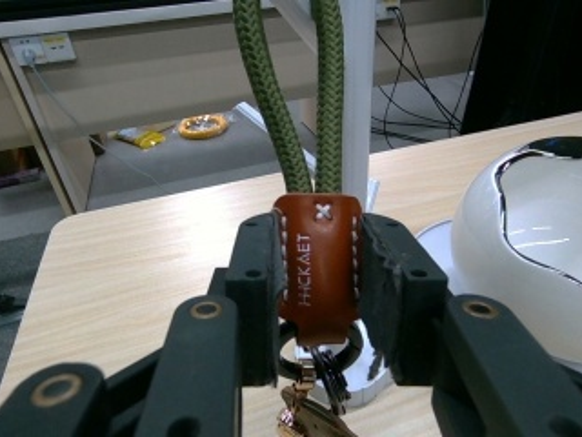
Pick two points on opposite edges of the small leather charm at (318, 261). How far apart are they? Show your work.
Actual span ≈ 3.5 cm
Edges: (318, 193), (318, 345)
Span in the image = 345 - 193 = 152 px
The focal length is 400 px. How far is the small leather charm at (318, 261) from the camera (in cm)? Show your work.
Depth = focal length * actual span / span in the image = 400 * 3.5 / 152 = 9.2 cm
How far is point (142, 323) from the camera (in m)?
0.291
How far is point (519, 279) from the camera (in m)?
0.195
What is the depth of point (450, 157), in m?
0.483
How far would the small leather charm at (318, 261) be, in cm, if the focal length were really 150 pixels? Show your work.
Depth = focal length * actual span / span in the image = 150 * 3.5 / 152 = 3.5 cm
